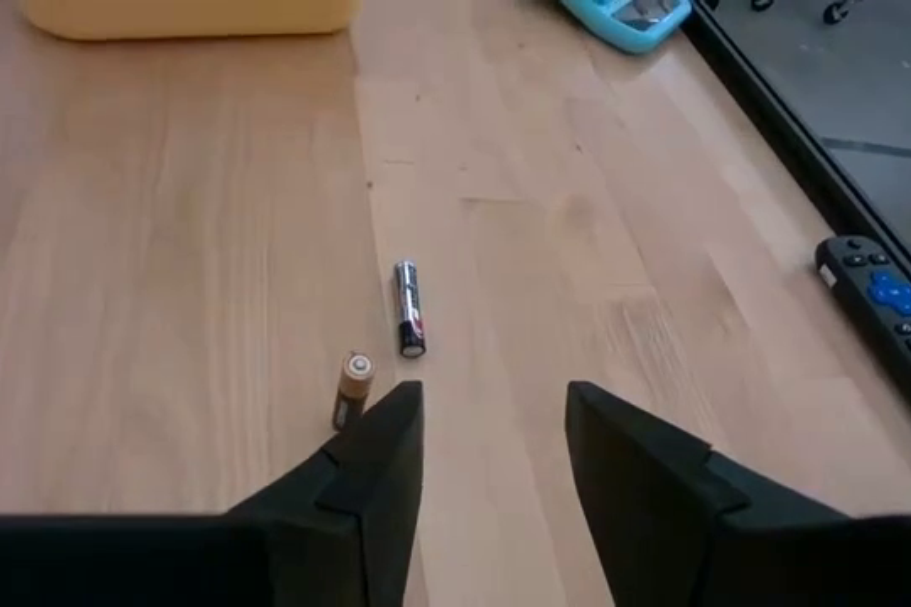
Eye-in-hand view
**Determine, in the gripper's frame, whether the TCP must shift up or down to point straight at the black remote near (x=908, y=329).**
In gripper coordinates, pointing straight at the black remote near (x=908, y=329) requires the gripper to move down.

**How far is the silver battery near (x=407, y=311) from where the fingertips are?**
Estimated at 4.7 inches.

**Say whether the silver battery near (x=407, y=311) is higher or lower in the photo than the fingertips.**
In the photo, the silver battery near (x=407, y=311) appears higher than the fingertips.

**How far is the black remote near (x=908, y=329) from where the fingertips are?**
Estimated at 10.9 inches.

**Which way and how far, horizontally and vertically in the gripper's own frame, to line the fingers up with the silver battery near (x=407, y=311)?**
Shift 1.1 inches to the left and 1.0 inches down.

